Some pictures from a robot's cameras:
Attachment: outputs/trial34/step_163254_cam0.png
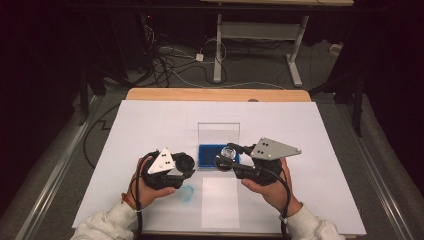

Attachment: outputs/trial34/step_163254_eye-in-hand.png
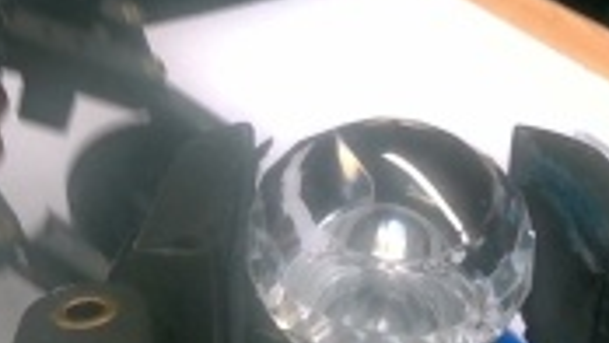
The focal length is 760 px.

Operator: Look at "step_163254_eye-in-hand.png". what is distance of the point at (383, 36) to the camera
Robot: 53.7 cm
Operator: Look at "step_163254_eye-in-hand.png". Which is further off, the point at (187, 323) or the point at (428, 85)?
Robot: The point at (428, 85)
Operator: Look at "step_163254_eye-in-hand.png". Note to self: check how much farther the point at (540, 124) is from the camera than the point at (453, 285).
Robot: 37.4 cm
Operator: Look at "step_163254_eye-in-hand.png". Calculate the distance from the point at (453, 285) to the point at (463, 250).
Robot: 0.4 cm
